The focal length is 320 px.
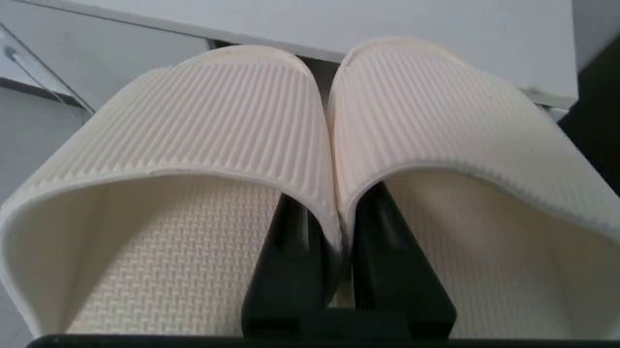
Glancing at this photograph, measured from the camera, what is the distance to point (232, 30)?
0.253 meters

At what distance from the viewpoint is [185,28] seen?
0.865 feet

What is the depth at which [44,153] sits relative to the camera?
1169 mm

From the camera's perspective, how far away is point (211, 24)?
0.254 meters

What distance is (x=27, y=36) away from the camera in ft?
1.139

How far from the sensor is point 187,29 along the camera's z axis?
26.5 cm
